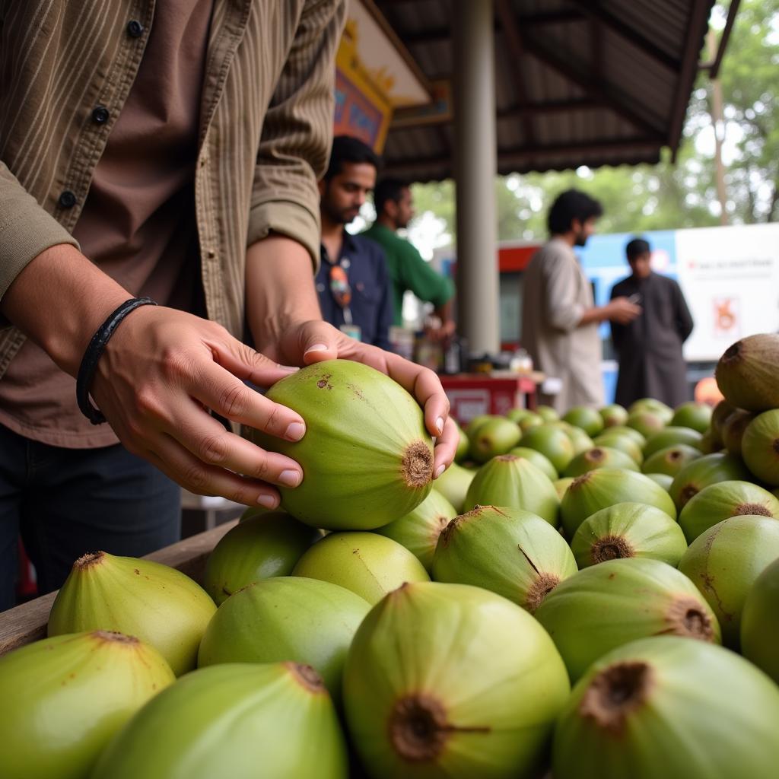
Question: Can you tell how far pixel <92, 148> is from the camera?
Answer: Roughly 107.6 cm.

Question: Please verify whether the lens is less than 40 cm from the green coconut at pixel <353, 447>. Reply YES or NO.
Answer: NO.

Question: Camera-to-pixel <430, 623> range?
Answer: Roughly 79.7 cm.

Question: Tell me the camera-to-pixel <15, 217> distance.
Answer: Roughly 96.3 cm.

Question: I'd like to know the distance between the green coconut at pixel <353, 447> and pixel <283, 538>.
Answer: Roughly 11.4 cm.

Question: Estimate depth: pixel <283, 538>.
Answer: Roughly 97.8 cm.

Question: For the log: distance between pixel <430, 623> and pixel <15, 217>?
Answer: Roughly 52.1 cm.

